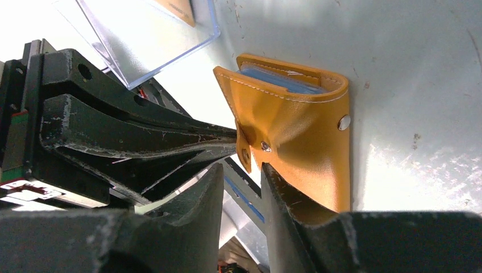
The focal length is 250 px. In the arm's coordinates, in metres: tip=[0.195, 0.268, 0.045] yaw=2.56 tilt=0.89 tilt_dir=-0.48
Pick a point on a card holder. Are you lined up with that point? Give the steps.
Card holder: pixel (293, 130)
Where the gripper would land, going straight down: (261, 151)
Gap right in the image ~ 0.018 m
Gap up in the image ~ 0.042 m
Image right, in the arm's axes = (cos(yaw), sin(yaw)) = (cos(2.56), sin(2.56)) = (-0.836, 0.549)
Image up, in the arm's axes = (-sin(yaw), cos(yaw)) = (-0.549, -0.836)
Move = gap right * image right + gap up * image up = 0.018 * (-0.836, 0.549) + 0.042 * (-0.549, -0.836) = (-0.038, -0.025) m
Goal = tip + move = (0.195, 0.268) + (-0.038, -0.025) = (0.157, 0.243) m
Length of the move = sqrt((-0.038)**2 + (-0.025)**2) = 0.045 m
Lined up (within 0.02 m)? 0.045 >= 0.02, so no
